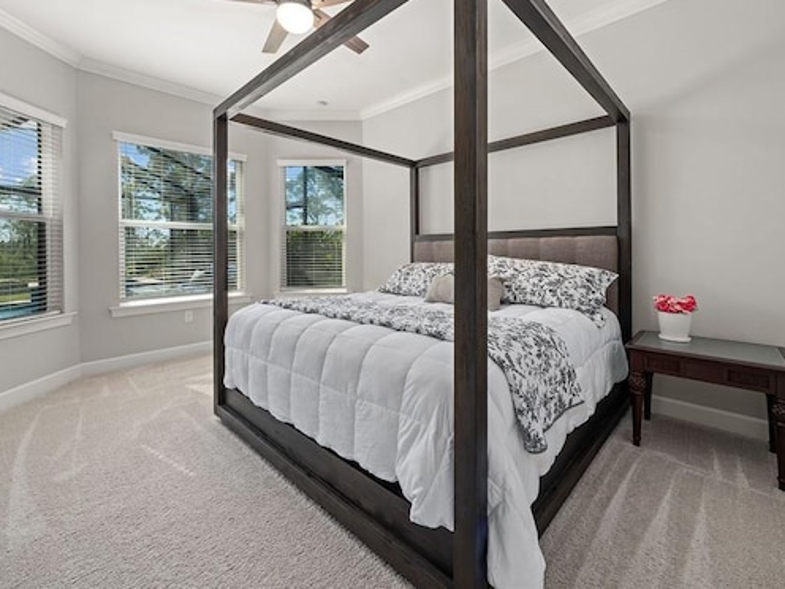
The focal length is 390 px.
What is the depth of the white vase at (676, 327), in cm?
223.8
